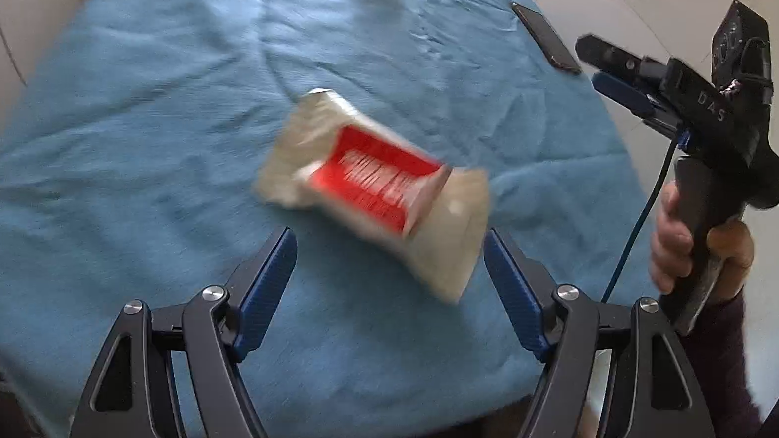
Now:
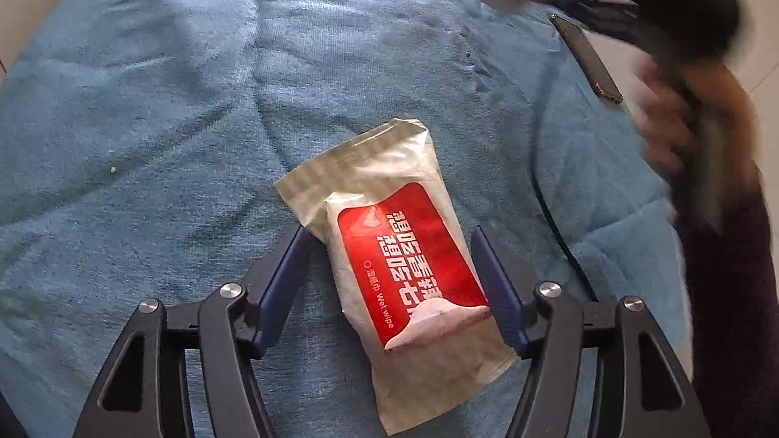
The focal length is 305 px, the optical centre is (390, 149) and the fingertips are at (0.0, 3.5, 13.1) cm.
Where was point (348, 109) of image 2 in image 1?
[326, 58]
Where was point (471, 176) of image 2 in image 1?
[419, 103]
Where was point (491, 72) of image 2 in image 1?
[443, 40]
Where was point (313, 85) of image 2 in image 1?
[302, 44]
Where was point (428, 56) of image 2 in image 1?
[390, 28]
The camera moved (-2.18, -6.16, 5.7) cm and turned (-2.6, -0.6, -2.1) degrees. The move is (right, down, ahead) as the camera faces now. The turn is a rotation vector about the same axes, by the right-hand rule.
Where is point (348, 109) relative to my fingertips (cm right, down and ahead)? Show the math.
Match in image 1: (326, 58)
Lens distortion: too large to triangulate
Depth by eye ≈ 16.9 cm
Right of the camera = (x - centre x) * depth / focal length = (348 - 390) * 16.9 / 305 = -2.3 cm
Down from the camera = (y - centre y) * depth / focal length = (109 - 149) * 16.9 / 305 = -2.2 cm
Offset = (right, down, depth) - fingertips = (-2.3, -2.2, 16.9) - (0.0, 3.5, 13.1) = (-2.3, -5.7, 3.8) cm
If I closed now, would that point be between the fingertips? no
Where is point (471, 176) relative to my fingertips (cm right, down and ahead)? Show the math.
Match in image 1: (419, 103)
Lens distortion: small
With the camera's turn undone = (419, 103) rotated by (2.6, 0.6, 2.1) degrees = (424, 90)
Shift in y = 90 - 176 = -86 px
Pixels from centre = 90 - 149 = -59 px
Depth = (focal length * move down - pixels from centre * move ahead) / shift = (305 * (-6.16) - (-59) * 5.7) / (-86) = (-1878.8 - (-336.3)) / (-86) = -1542.5 / (-86) = 17.9 cm
Right of the camera = (x - centre x) * depth / focal length = (471 - 390) * 17.9 / 305 = 4.8 cm
Down from the camera = (y - centre y) * depth / focal length = (176 - 149) * 17.9 / 305 = 1.6 cm
Offset = (right, down, depth) - fingertips = (4.8, 1.6, 17.9) - (0.0, 3.5, 13.1) = (4.8, -1.9, 4.8) cm
If I closed now, would that point be between the fingertips? no
